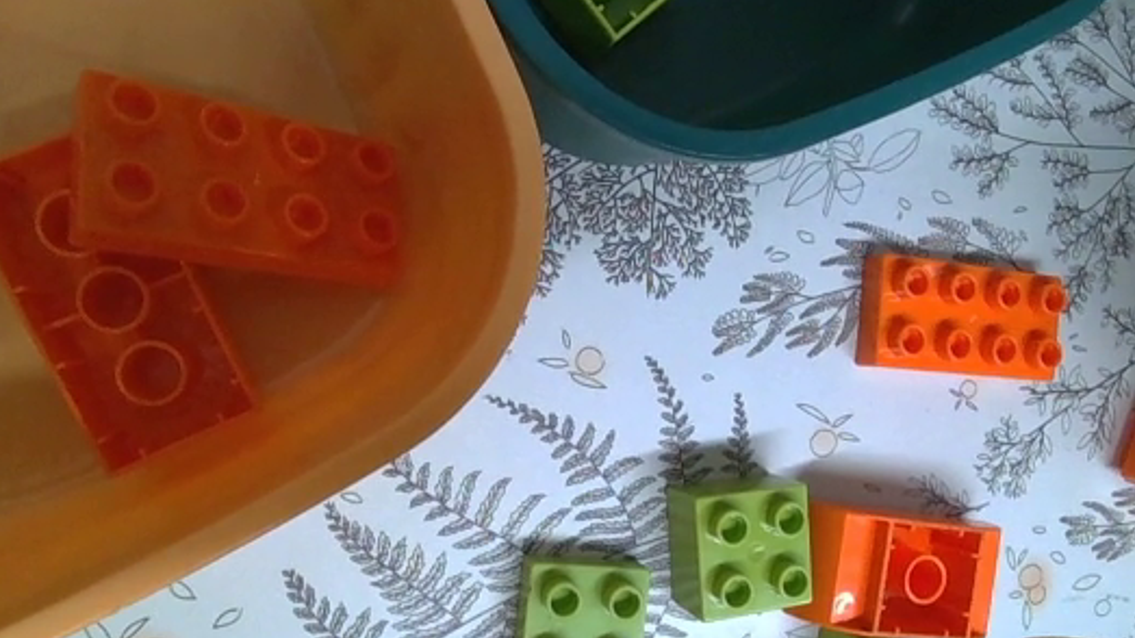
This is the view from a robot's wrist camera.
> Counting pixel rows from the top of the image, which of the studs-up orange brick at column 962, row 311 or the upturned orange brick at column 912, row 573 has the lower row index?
the studs-up orange brick
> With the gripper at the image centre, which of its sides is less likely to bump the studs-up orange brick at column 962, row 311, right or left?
left
